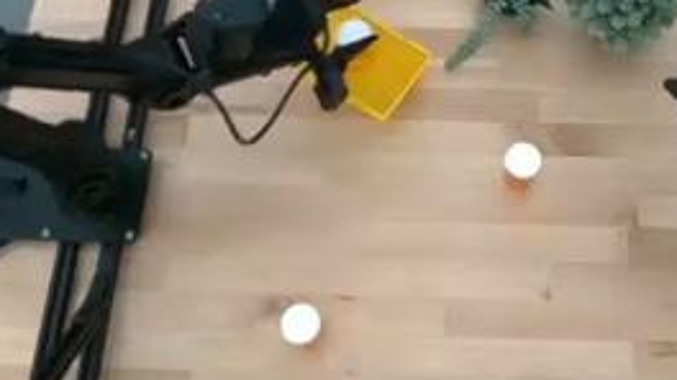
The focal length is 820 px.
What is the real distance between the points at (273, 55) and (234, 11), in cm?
9.2
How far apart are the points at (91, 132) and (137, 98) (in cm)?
13.4
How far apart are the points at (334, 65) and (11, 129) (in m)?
0.335
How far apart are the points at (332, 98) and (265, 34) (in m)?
0.103
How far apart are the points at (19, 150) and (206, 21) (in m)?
0.236
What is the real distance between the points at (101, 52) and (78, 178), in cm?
18.5
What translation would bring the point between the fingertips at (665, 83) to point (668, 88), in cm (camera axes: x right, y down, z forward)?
0.1, 0.6, -0.8
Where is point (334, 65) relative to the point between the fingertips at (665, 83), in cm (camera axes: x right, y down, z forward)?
-36.1, -2.1, 5.1
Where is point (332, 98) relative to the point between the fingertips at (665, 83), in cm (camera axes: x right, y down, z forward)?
-36.3, 1.7, 4.4
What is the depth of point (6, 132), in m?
0.806
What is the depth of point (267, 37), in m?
0.911
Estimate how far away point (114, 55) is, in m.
0.817
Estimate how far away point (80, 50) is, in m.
0.788
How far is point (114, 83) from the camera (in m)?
0.816
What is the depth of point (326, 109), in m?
0.945
